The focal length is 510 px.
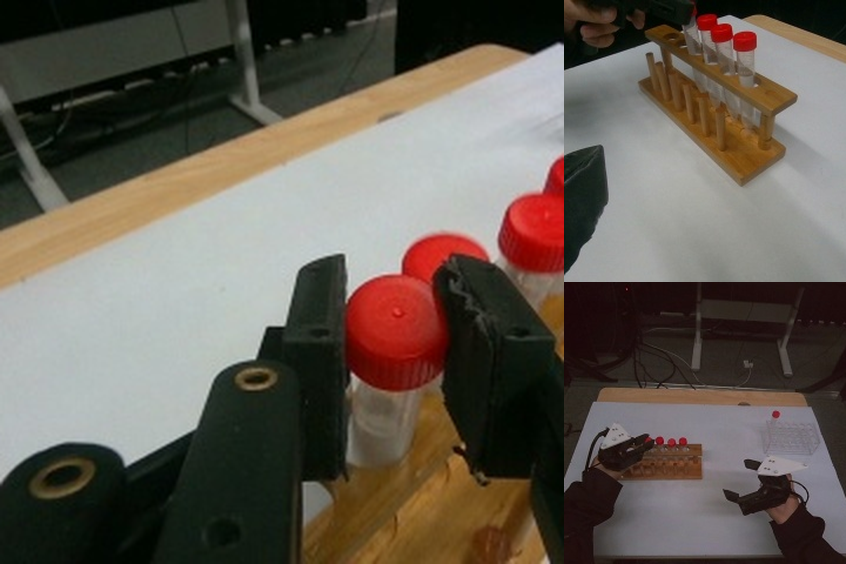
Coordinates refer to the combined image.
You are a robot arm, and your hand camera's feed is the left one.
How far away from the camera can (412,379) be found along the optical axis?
0.275 ft

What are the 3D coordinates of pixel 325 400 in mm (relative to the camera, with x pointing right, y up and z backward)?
(7, -18, -77)

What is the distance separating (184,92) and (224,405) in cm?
216.1

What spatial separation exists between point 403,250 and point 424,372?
0.25 meters

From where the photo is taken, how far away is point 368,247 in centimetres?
32.5

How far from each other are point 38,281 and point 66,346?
2.53 inches

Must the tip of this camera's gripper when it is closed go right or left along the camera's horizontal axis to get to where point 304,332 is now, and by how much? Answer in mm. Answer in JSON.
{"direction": "left", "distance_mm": 21}

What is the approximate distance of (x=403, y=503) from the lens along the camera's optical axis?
127 millimetres

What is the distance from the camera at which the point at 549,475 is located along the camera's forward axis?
2.64 inches

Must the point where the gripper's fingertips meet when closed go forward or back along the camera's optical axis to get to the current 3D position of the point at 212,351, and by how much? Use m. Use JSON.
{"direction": "forward", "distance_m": 0.165}

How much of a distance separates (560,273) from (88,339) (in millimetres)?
245

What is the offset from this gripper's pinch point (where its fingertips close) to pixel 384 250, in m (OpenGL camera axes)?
(0.042, 0.028, -0.211)

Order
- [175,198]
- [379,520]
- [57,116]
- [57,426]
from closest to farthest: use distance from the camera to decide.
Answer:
[379,520] < [57,426] < [175,198] < [57,116]

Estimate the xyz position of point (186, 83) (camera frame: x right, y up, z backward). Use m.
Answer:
(-0.376, 0.805, -2.133)

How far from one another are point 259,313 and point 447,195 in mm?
168

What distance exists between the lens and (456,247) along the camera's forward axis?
10.0 cm

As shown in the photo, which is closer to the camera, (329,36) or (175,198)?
(175,198)

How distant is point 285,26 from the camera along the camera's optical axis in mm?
2291

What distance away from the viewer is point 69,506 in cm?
5.7

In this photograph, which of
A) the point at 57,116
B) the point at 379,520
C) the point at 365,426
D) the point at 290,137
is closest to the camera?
the point at 365,426

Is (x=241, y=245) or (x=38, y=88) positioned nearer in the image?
(x=241, y=245)

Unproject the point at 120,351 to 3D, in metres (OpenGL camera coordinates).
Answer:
(-0.084, -0.037, -0.283)

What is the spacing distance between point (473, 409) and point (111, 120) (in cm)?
205.2

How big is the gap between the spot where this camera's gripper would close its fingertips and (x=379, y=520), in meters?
0.05

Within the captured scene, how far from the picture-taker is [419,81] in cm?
55.9

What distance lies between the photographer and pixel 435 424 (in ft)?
0.44

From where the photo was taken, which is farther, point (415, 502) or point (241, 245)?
point (241, 245)
